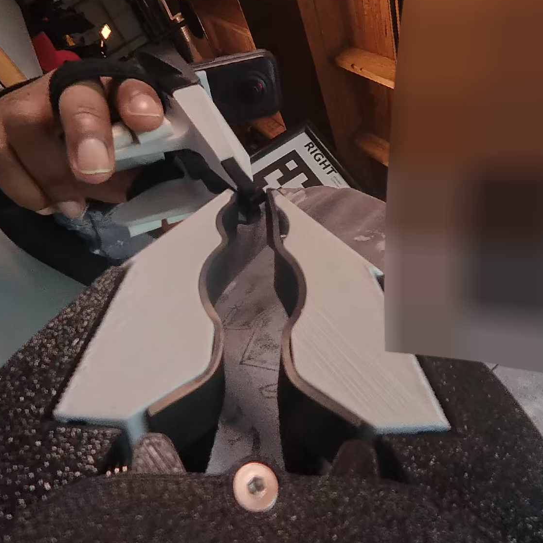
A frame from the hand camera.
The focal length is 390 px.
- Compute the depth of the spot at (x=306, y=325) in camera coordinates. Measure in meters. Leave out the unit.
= 0.08
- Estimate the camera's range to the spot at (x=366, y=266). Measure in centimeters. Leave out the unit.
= 10
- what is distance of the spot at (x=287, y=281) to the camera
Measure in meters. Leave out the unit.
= 0.10
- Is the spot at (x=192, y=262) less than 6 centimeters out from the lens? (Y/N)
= N
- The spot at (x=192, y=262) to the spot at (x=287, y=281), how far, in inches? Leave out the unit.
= 1
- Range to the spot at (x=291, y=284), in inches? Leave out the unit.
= 4
